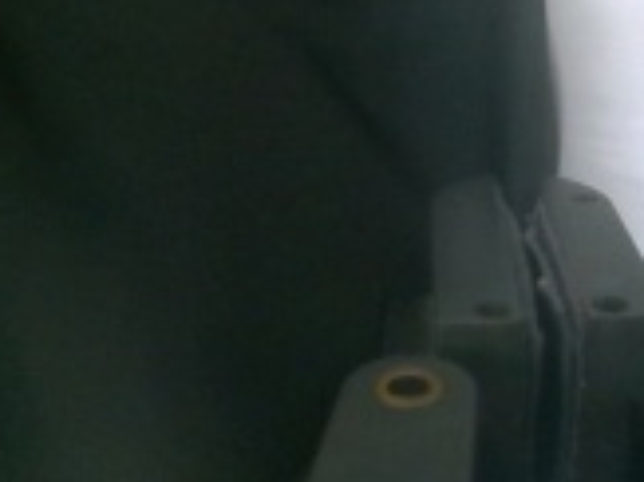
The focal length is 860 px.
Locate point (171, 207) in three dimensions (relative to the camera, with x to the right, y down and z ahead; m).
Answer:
(-0.026, -0.006, 0.158)

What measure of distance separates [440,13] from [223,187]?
0.050m

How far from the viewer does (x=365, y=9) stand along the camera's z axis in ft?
0.522

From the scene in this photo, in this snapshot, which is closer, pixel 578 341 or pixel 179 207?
pixel 578 341

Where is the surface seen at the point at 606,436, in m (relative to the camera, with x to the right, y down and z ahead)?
(0.026, 0.018, 0.078)

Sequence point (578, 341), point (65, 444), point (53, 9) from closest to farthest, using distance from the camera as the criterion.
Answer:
point (578, 341) < point (65, 444) < point (53, 9)

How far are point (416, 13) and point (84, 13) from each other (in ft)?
0.219

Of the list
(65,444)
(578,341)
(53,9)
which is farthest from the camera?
(53,9)

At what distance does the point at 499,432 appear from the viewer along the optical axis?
3.12 inches

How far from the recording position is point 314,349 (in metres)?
0.142

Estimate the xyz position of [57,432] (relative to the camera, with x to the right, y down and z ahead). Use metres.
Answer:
(-0.040, 0.029, 0.141)

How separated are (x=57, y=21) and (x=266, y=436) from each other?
0.093 meters

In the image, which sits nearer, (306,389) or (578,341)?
(578,341)

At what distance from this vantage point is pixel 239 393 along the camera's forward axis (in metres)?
0.141

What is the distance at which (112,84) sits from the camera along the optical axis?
6.68 inches

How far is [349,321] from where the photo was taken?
5.61 inches

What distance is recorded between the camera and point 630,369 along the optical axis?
7.5 cm

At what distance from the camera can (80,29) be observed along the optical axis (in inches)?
6.84

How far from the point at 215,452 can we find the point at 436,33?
0.262ft

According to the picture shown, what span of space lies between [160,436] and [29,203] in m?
0.054

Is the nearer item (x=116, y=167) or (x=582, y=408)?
(x=582, y=408)

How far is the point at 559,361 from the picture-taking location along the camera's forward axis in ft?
0.264

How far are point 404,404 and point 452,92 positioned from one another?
9.0 cm
